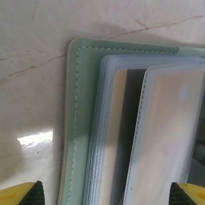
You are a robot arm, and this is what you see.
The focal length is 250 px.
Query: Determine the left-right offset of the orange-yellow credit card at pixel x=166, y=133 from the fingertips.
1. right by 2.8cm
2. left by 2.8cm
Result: 1. right by 2.8cm
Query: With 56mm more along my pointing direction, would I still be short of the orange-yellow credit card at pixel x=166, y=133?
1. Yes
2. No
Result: 2. No
